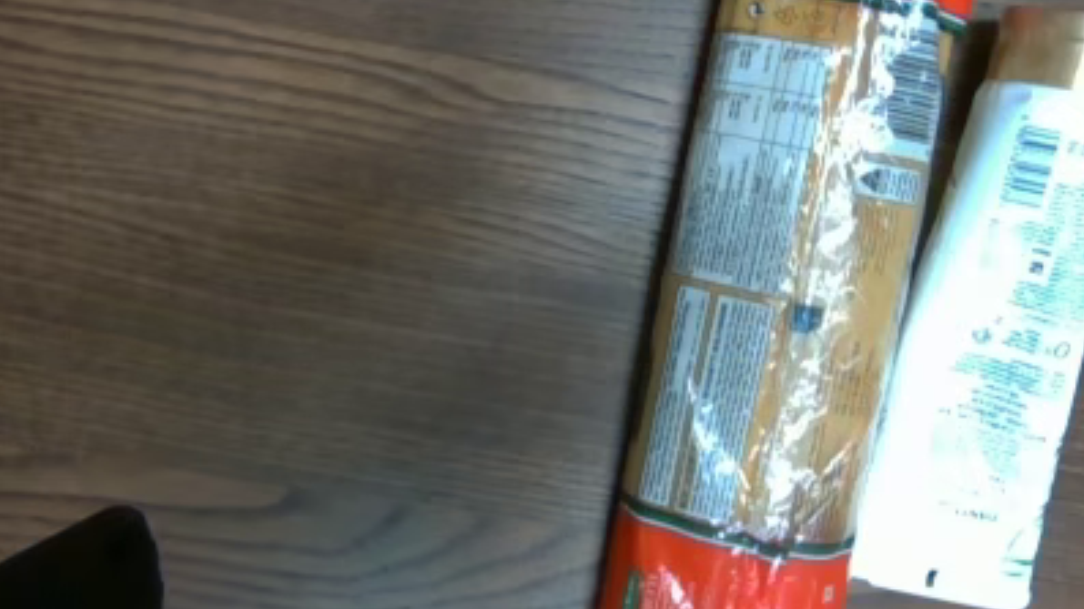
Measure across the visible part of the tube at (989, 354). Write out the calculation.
Real size: about 21.0 cm
Endpoints: (935, 596), (1067, 13)
Size in pixels = sqrt((1067 - 935)^2 + (596 - 13)^2) = 598 px
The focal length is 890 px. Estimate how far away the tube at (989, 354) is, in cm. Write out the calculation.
Depth = focal length * real size / size in pixels = 890 * 21.0 / 598 = 31.3 cm
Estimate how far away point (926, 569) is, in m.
0.323
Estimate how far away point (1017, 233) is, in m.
0.290
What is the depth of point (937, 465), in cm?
31.1
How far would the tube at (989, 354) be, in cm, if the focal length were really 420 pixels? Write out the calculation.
Depth = focal length * real size / size in pixels = 420 * 21.0 / 598 = 14.7 cm
